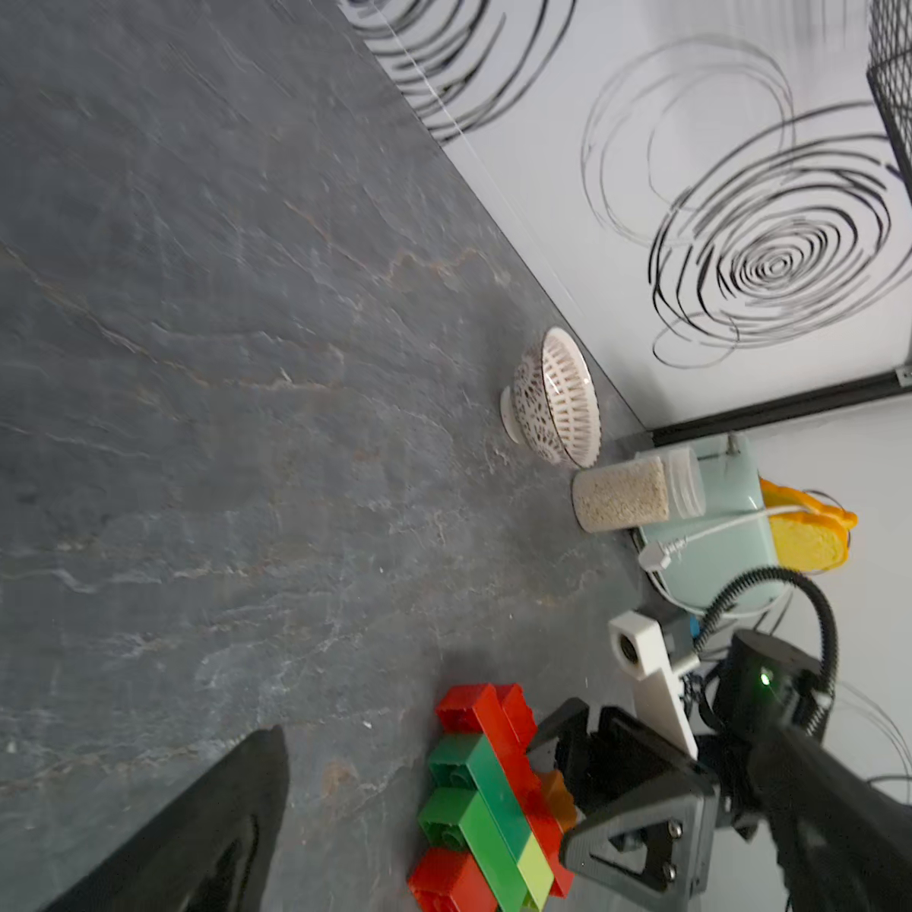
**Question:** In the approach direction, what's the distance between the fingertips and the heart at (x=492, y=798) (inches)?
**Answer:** 4.4 in

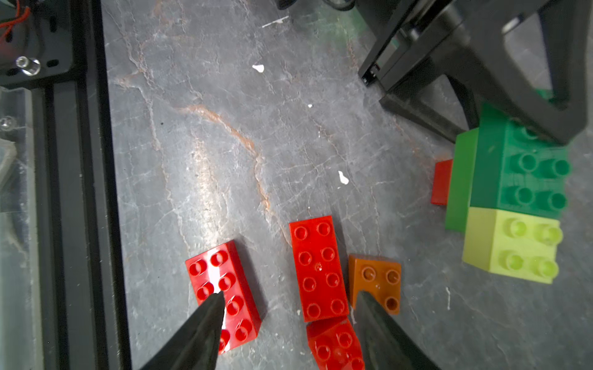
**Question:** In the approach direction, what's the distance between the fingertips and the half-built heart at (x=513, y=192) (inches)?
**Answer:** 1.3 in

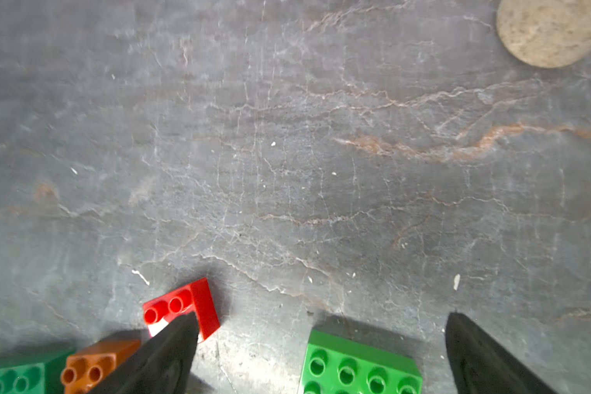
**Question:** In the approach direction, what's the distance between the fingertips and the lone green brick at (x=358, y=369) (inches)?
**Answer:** 0.9 in

